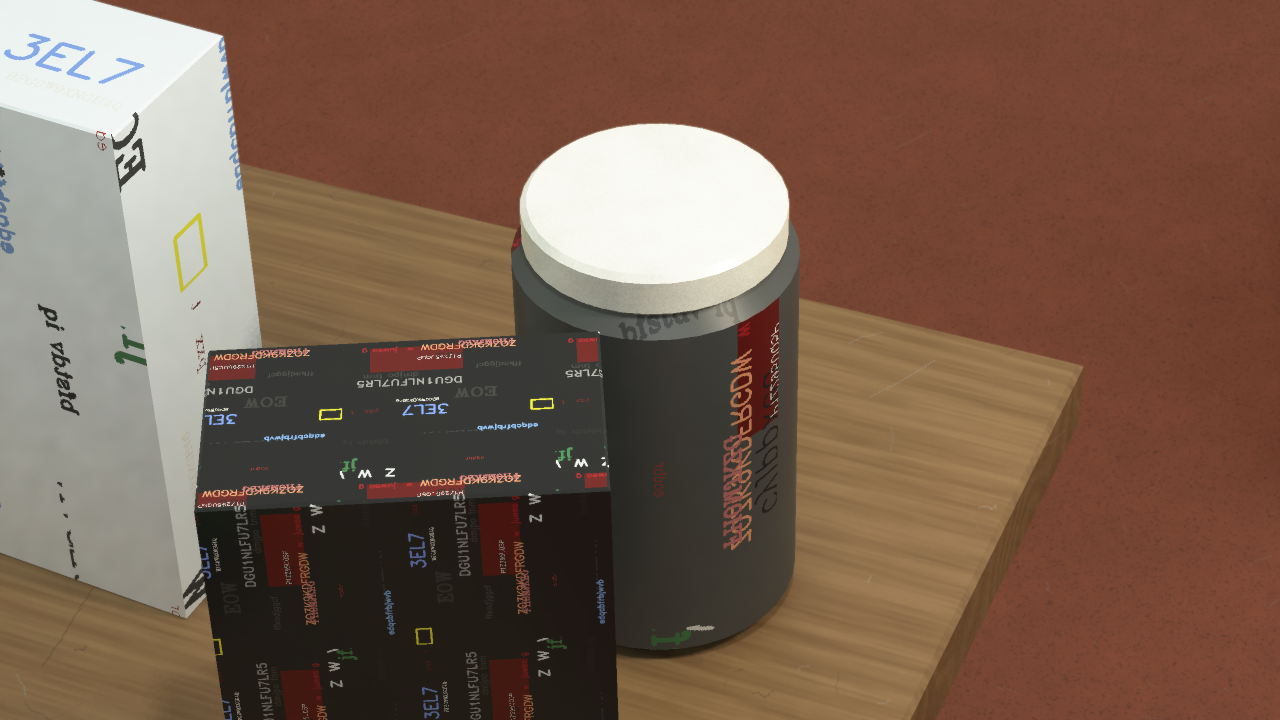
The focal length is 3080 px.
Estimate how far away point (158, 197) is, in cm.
91.0
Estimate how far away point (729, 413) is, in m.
0.920
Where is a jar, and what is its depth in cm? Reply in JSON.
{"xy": [678, 363], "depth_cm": 90.1}
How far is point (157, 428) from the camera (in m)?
0.946
